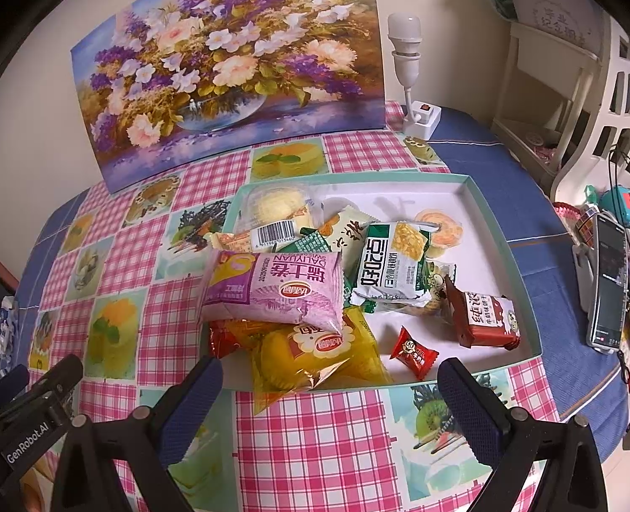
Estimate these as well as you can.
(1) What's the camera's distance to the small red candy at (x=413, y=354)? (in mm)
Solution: About 182mm
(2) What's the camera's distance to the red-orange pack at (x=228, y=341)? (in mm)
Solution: About 192mm
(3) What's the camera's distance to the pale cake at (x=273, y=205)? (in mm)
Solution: About 258mm
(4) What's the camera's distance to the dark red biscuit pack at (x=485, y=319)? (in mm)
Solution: About 169mm
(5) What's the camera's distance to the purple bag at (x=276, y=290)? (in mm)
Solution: About 158mm
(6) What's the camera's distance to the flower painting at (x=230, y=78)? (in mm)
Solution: About 349mm
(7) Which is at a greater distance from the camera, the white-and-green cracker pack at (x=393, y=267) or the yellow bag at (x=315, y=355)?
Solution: The white-and-green cracker pack
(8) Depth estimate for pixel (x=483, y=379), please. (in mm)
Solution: About 174mm
